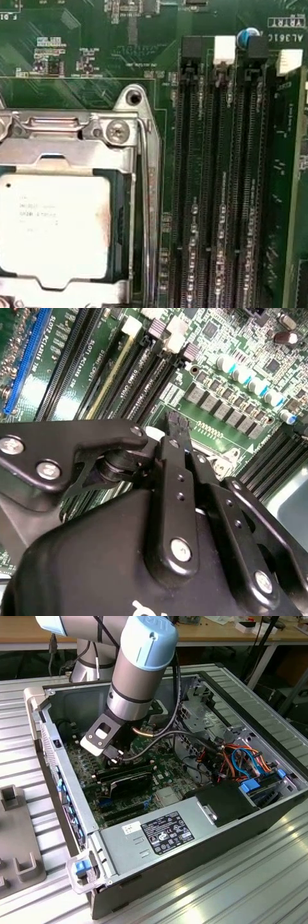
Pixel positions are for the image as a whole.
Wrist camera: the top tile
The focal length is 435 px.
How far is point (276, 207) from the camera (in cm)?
13.8
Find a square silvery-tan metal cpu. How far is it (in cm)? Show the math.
Position in the image: (55, 227)
Edge pixels: (52, 287), (55, 176)
Size in pixels = √((55 − 52)² + (287 − 176)²) = 111 px
True size ≈ 4.2 cm
Distance from the camera = focal length × true size / size in pixels = 435 × 4.2 / 111 = 16.5 cm
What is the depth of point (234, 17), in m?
0.150
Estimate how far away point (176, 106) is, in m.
0.156
